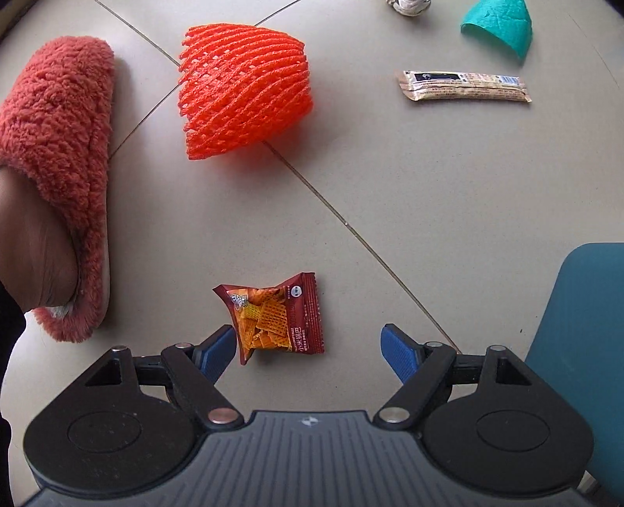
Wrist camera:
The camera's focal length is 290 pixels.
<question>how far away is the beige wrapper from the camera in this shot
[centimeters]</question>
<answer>20.3 centimetres</answer>
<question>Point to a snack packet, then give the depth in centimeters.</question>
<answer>(275, 318), 19.8 centimetres</answer>
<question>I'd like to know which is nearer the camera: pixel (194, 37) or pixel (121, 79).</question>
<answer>pixel (194, 37)</answer>
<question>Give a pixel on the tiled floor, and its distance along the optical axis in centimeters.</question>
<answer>(429, 203), 21.8 centimetres</answer>
